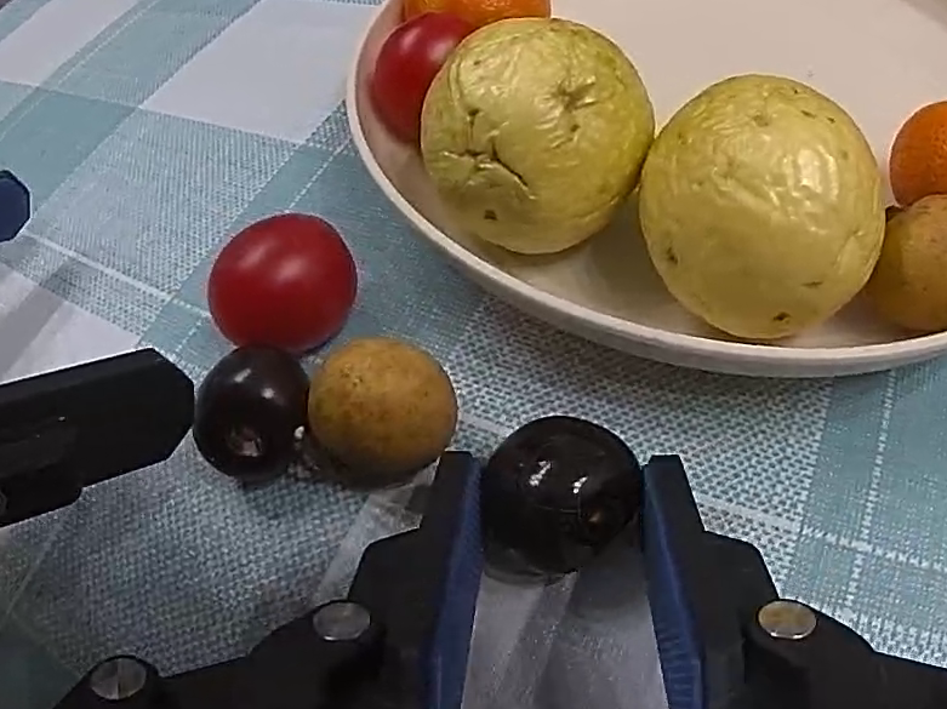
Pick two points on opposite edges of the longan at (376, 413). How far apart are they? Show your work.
Physical span: about 2.7 cm
Edge pixels: (307, 413), (457, 413)
Apparent span = 457 - 307 = 150 px
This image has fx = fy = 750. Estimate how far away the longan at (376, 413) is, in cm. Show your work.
Distance from the camera = focal length * physical span / apparent span = 750 * 2.7 / 150 = 13.5 cm
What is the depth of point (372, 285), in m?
0.173
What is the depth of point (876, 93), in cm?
20.8
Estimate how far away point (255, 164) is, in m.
0.204
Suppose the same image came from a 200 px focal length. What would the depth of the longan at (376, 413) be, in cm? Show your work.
Distance from the camera = focal length * physical span / apparent span = 200 * 2.7 / 150 = 3.6 cm
